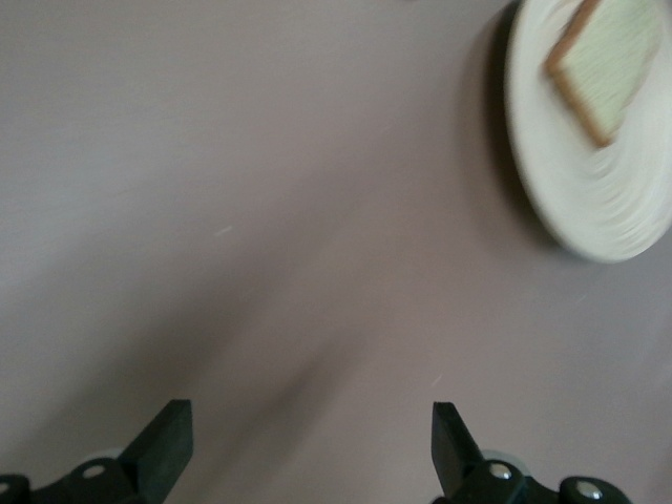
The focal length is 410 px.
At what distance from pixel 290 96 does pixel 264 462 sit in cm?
23.5

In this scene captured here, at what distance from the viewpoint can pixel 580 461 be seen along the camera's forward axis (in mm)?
430

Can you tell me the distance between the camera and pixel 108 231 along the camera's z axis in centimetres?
21.3

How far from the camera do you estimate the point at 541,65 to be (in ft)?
1.184

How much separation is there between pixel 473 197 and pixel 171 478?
0.300 meters

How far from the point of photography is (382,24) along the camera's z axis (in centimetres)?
30.1

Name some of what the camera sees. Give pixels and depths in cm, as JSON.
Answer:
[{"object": "plate", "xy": [588, 200], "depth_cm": 39.1}]

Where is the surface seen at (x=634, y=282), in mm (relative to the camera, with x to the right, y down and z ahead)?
(357, 32, 488)

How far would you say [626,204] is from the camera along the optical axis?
0.427 meters

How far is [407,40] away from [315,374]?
259 mm

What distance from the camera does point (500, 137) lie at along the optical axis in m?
0.365

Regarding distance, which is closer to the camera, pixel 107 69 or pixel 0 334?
pixel 0 334

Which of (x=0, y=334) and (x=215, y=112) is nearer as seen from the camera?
(x=0, y=334)

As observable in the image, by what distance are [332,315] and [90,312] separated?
143 millimetres

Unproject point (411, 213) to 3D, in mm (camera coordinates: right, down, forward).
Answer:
(55, -33, 314)

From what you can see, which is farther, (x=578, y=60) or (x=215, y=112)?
(x=578, y=60)

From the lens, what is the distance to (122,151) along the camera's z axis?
216 millimetres

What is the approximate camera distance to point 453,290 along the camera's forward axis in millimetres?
336
